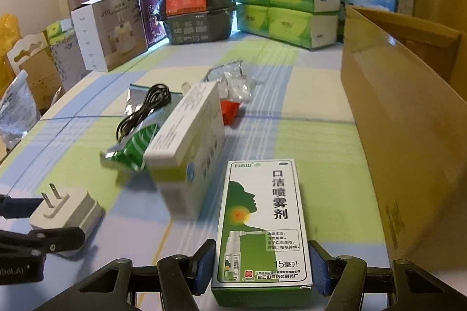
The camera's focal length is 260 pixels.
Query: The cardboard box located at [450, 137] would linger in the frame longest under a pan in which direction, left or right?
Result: right
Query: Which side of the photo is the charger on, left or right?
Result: left
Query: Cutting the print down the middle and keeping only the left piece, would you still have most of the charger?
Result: yes
